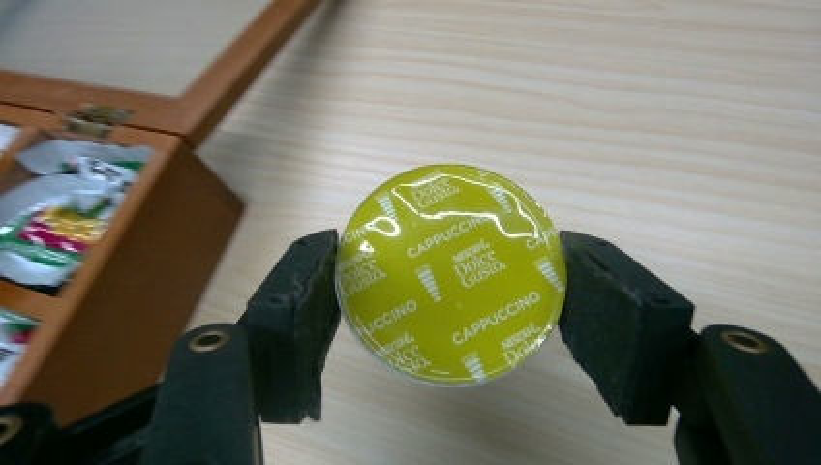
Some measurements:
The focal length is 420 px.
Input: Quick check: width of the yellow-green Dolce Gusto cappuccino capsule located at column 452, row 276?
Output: Approximately 4.6 cm.
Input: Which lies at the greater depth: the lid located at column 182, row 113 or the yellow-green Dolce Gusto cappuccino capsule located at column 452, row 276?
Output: The lid is further.
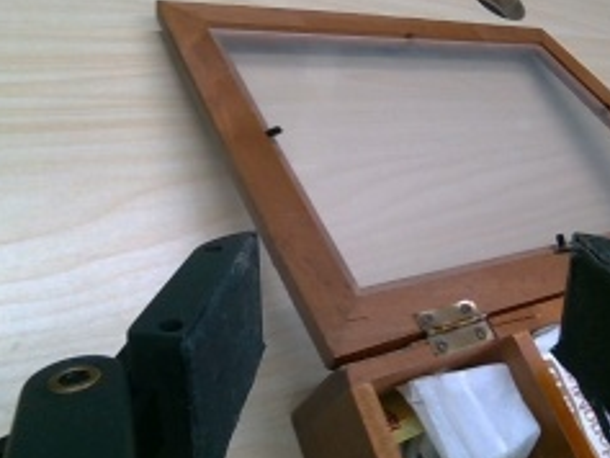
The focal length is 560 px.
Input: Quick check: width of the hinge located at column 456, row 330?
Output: Approximately 1.4 cm.
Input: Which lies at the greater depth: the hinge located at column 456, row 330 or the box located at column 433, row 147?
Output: The box is further.
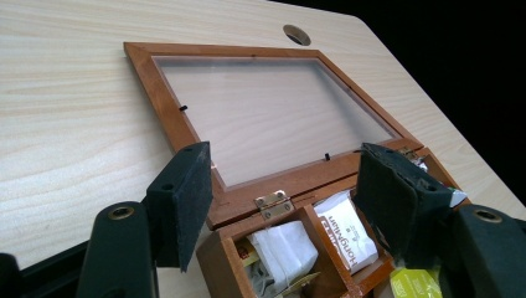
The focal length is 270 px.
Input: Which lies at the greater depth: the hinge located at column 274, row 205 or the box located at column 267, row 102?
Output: The box is further.
